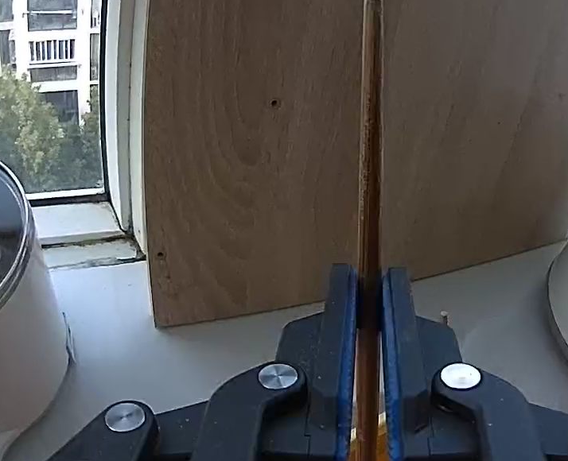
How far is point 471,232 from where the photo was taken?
0.501 meters

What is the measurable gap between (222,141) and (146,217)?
8.0cm

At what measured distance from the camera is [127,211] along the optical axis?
45.8 centimetres

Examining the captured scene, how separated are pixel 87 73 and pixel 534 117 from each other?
42.5 centimetres

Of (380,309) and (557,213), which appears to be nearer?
(380,309)

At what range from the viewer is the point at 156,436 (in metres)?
0.074

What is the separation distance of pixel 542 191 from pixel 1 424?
1.892ft

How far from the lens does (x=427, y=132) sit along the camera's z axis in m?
0.390

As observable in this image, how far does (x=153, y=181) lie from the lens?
0.331 metres

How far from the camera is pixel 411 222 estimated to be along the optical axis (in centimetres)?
45.4

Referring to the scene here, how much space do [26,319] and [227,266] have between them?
17.5cm

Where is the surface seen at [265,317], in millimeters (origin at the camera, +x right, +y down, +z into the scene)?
(-19, 81, 451)

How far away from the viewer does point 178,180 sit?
1.107 ft

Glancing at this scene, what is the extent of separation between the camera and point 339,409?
3.11 inches

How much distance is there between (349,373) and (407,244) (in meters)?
0.400

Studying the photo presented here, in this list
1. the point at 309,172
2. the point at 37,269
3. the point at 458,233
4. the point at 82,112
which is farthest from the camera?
the point at 458,233

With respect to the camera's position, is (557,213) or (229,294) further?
(557,213)

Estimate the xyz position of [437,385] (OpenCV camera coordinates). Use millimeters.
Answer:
(26, 28, 80)

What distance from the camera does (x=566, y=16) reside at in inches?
14.35

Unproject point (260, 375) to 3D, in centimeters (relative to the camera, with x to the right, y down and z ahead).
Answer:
(-0.5, 2.6, 8.5)

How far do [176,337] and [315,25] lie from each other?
11.07 inches

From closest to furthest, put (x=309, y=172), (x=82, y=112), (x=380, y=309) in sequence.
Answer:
1. (x=380, y=309)
2. (x=309, y=172)
3. (x=82, y=112)

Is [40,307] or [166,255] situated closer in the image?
[40,307]
